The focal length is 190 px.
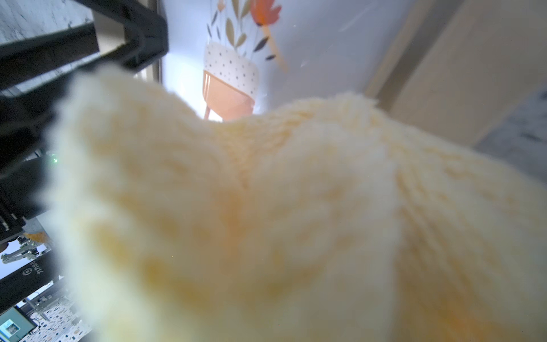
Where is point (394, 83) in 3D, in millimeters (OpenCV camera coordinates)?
(40, -25, 60)

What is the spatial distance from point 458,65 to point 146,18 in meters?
0.12

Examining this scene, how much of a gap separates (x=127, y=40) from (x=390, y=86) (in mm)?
117

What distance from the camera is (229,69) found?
8.6 centimetres

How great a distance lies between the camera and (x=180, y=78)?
0.10 m

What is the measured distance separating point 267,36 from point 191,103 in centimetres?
5.6

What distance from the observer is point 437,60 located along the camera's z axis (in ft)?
0.17

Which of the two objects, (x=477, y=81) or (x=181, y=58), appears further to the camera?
(x=181, y=58)

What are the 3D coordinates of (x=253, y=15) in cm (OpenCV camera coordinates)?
(-0.5, -5.3, 7.2)

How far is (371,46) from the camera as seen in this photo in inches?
2.31

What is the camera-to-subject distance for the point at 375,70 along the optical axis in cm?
6.1

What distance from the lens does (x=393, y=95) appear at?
0.203 feet

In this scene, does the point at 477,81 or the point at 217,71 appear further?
the point at 217,71

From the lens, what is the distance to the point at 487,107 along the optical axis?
0.172 ft

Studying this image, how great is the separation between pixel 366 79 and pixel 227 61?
0.188 ft

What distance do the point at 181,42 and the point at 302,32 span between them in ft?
0.20

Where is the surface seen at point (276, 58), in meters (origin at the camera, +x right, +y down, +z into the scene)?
(0.003, -0.039, 0.074)

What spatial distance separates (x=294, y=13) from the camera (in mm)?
65

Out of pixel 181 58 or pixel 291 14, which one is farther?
pixel 181 58

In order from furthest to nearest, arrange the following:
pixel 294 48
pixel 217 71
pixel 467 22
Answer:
pixel 217 71, pixel 294 48, pixel 467 22

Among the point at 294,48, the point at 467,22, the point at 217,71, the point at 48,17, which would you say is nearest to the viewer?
the point at 467,22

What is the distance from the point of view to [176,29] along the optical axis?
0.09 m

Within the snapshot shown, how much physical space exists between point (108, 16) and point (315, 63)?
9.1 cm
